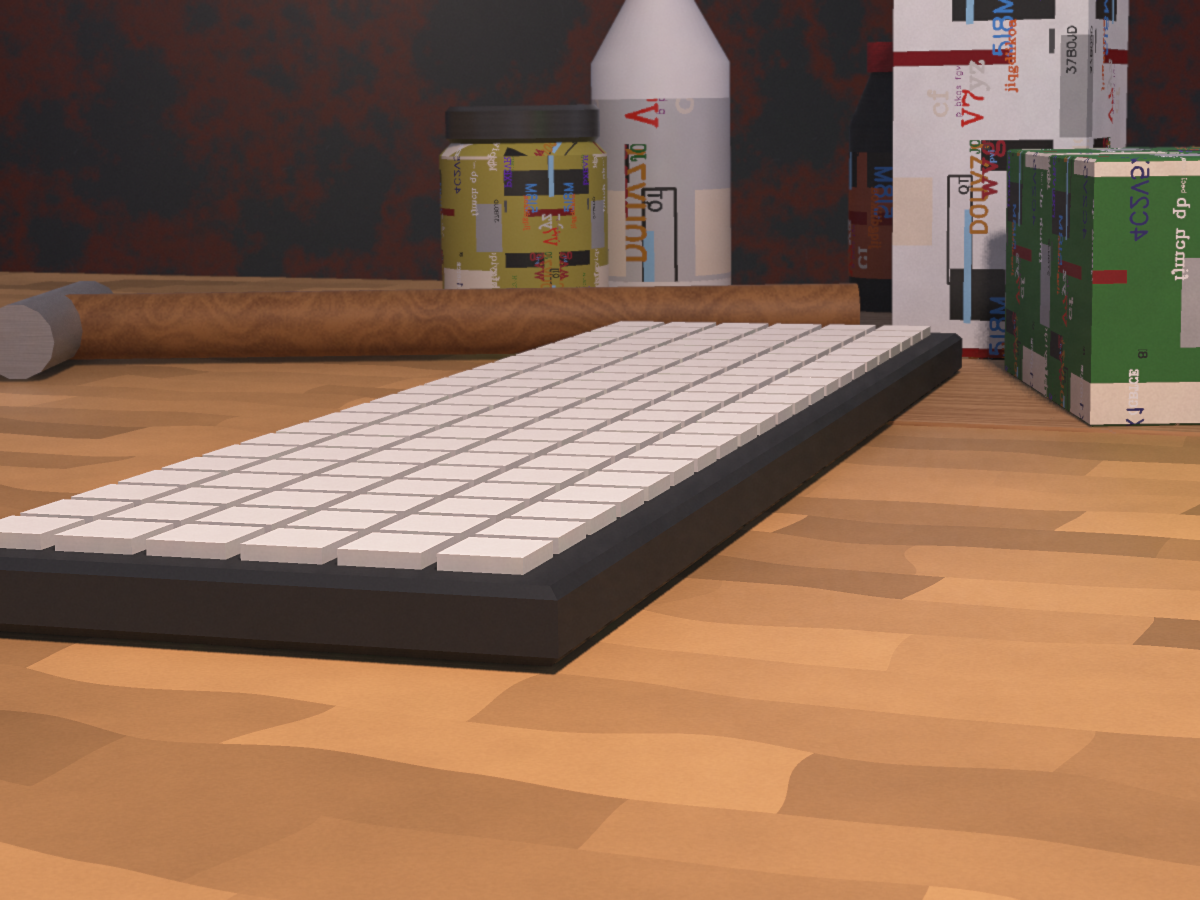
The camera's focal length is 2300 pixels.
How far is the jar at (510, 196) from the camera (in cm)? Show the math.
Actual span ≈ 6.8 cm
Edges: (440, 198), (606, 195)
Apparent span = √((606 - 440)² + (198 - 195)²) = 166 px
Depth = focal length × actual span / apparent span = 2300 × 6.8 / 166 = 94.2 cm
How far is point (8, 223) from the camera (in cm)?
323.8
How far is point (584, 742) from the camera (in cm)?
34.8
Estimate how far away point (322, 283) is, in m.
1.253
